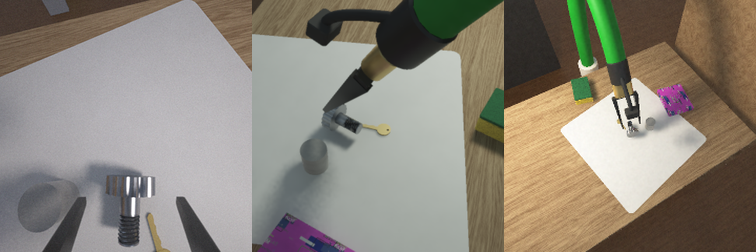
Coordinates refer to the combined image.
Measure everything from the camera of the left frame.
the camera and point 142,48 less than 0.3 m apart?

Yes.

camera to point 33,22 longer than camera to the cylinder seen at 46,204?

Yes.

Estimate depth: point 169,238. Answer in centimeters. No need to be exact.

15 cm.

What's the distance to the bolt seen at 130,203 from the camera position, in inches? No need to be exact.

5 in.

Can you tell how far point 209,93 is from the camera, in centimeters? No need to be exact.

19 cm.

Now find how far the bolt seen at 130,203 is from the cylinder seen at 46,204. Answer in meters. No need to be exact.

0.07 m.

